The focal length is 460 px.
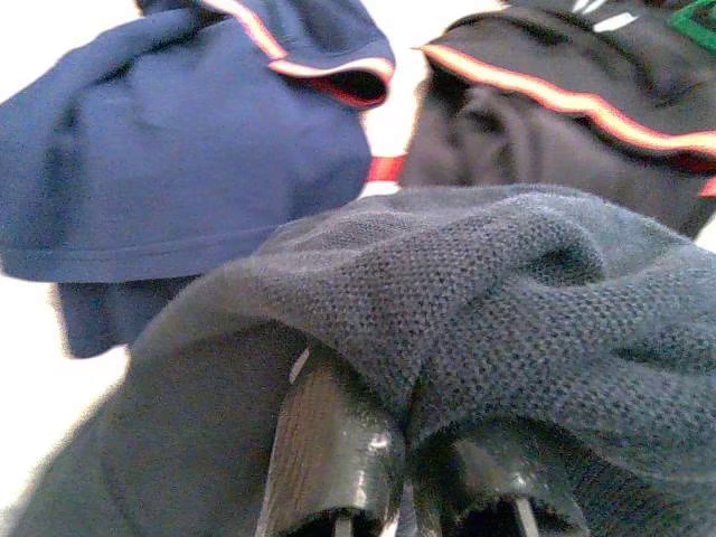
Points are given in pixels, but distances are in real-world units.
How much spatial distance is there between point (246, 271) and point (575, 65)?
29.1cm

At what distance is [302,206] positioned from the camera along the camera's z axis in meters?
0.217

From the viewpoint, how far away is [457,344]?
57 millimetres

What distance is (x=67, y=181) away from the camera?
0.637ft

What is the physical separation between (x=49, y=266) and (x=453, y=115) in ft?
0.735

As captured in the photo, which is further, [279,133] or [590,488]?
[279,133]

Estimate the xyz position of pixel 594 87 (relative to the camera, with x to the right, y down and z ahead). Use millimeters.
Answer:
(142, -112, 278)

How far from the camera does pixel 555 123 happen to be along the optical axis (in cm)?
25.9

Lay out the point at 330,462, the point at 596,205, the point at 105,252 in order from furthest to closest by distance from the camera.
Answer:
the point at 105,252 → the point at 596,205 → the point at 330,462

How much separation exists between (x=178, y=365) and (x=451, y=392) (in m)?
0.074

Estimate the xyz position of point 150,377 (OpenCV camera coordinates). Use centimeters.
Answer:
(-5.2, 2.6, 10.9)

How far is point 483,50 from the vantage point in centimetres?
29.0

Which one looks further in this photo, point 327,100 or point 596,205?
point 327,100

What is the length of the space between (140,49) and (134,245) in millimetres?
117

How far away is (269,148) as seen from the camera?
0.210 metres

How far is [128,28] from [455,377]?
0.899ft

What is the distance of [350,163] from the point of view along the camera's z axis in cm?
22.7

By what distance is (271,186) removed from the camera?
0.208 meters

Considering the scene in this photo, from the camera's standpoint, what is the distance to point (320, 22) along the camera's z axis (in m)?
0.290

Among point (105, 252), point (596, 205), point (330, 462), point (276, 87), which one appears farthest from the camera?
point (276, 87)

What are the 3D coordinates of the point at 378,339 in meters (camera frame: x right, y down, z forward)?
(0.002, 0.009, 0.058)

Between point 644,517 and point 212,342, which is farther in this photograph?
point 212,342

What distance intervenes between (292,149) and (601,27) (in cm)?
24.1
